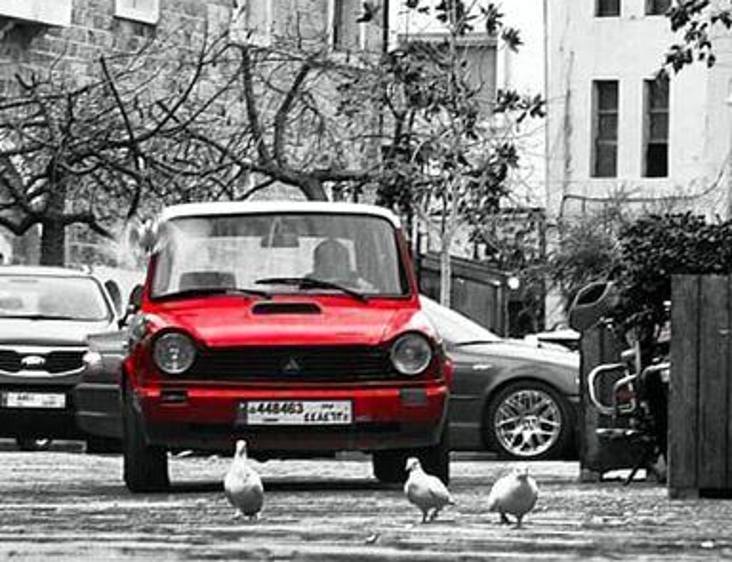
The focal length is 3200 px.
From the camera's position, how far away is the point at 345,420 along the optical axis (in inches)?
668

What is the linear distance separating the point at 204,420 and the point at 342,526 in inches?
303

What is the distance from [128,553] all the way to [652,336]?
1188 cm

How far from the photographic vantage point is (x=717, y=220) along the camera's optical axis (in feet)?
64.5

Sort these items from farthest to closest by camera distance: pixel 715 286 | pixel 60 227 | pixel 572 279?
pixel 572 279
pixel 60 227
pixel 715 286

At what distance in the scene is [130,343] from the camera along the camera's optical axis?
58.4ft

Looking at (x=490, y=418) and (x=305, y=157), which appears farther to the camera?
(x=305, y=157)

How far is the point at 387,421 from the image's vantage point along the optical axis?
56.0 ft

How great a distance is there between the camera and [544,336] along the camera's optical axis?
3444 centimetres

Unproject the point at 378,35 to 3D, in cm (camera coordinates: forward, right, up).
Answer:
(4831, 19, 370)

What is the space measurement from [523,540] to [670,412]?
8.45 meters

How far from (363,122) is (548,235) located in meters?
17.1

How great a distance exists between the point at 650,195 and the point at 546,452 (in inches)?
1325

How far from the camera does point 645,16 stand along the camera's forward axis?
194ft

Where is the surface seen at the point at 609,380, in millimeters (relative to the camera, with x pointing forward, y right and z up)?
(18568, 1408, -574)

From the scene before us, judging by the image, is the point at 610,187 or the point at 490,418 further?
the point at 610,187

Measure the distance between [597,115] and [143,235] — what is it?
41.0 meters

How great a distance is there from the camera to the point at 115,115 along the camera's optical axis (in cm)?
3729

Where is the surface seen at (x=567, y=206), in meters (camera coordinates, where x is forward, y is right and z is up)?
(58.10, 3.64, 1.34)

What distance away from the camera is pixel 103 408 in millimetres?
22594

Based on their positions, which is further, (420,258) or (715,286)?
(420,258)

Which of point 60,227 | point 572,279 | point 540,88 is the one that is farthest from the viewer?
point 540,88

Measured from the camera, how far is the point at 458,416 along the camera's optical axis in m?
24.5
